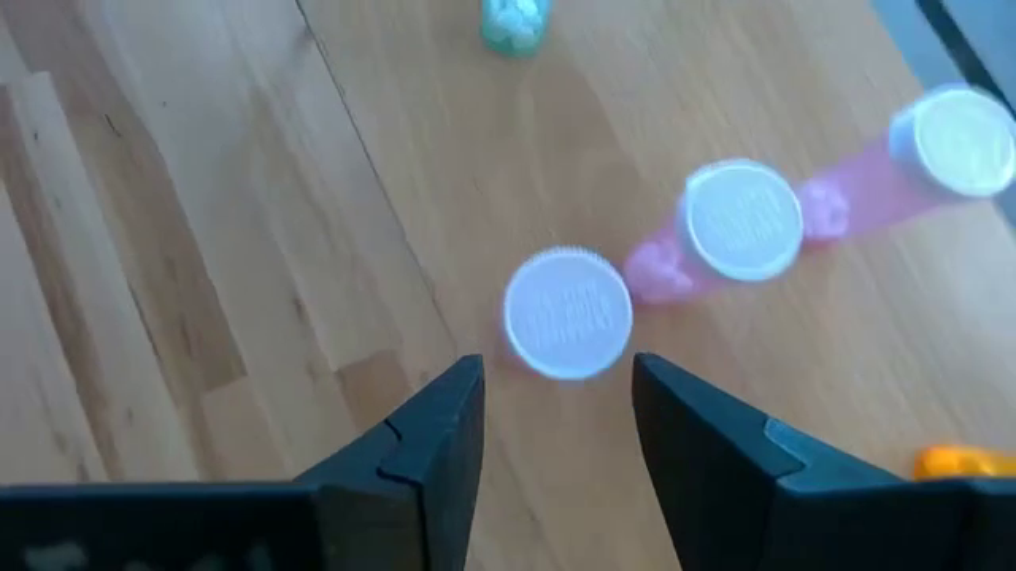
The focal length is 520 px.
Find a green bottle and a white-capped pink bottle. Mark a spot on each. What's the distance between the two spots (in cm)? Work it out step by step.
Green bottle: pixel (511, 24), depth ≈ 17.2 cm
White-capped pink bottle: pixel (567, 311), depth ≈ 11.2 cm
Difference across the image ≈ 9.4 cm
Depth difference = 17.2 - 11.2 = 6.0 cm
Total distance = √(difference across the image² + depth difference²) = √(9.4² + 6.0²) = 11.2 cm
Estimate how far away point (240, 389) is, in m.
0.295
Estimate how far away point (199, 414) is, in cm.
29.1
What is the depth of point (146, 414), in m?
0.289
